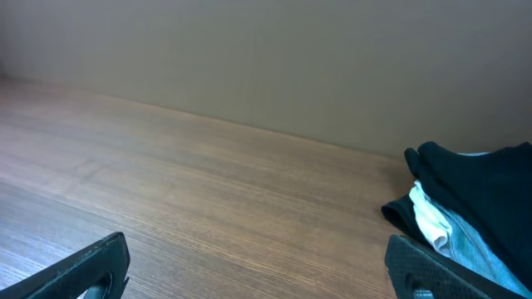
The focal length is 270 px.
Question: What is the depth value of the dark cloth seen at <397, 211>?
Answer: ~15.5 inches

Question: Tell me the gap between the fingertips and the black cloth seen at <479, 185>.
Answer: ~16.7 inches

Question: In the photo, does the dark cloth seen at <397, 211> appear to the left of the hand?
Answer: no

